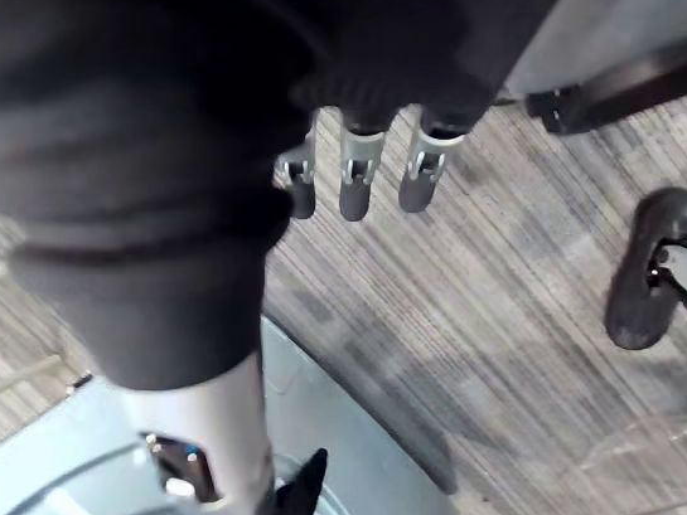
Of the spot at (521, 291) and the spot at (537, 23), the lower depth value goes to the spot at (537, 23).
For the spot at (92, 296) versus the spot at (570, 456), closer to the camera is the spot at (92, 296).
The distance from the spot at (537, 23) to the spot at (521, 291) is 482 millimetres.
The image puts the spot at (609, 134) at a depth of 411 millimetres.
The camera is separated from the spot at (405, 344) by 584 millimetres.
